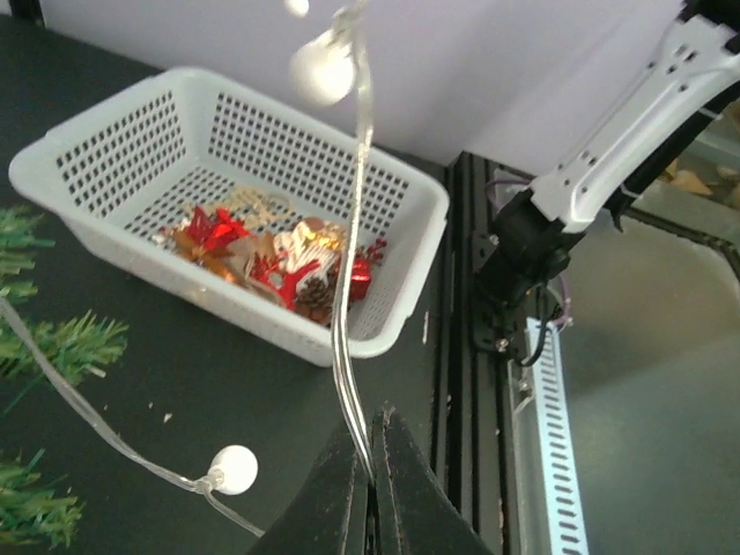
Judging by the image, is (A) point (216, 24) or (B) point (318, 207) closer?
(B) point (318, 207)

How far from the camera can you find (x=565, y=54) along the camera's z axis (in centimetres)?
66.1

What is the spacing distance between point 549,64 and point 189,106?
0.52 meters

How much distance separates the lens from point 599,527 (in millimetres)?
432

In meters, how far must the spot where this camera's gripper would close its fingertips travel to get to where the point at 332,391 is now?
0.35

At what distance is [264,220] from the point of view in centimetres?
53.5

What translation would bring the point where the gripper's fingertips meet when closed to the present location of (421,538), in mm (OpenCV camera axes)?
(5, -3, -44)

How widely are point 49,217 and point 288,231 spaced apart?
0.25m

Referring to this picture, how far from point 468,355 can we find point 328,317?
0.17 metres

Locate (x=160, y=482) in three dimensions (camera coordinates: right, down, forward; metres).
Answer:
(-0.164, 0.156, 0.347)

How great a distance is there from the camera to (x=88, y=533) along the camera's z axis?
12.40 inches

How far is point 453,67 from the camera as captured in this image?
0.69 m

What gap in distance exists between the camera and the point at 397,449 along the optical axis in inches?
2.93

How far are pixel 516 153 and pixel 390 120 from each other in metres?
0.23

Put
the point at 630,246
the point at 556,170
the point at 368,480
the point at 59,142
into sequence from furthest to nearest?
the point at 630,246 → the point at 556,170 → the point at 59,142 → the point at 368,480

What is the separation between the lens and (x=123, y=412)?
0.37m

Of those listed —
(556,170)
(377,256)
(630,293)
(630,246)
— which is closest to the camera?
(556,170)

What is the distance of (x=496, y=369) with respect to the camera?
518 millimetres

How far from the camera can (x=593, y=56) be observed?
65.7 centimetres

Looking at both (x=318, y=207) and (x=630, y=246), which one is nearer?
(x=318, y=207)

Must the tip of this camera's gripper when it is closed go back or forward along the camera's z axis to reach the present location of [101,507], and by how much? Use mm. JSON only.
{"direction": "forward", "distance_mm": 231}

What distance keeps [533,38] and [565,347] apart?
44.0 cm

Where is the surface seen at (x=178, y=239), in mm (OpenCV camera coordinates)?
(-195, -41, 456)

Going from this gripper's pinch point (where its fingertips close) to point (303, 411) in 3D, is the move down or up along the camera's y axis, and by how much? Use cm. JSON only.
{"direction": "down", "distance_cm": 8.7}

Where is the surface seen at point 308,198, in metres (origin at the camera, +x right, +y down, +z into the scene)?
(-0.080, -0.103, 0.569)

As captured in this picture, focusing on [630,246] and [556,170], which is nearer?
[556,170]

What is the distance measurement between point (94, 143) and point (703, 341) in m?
0.82
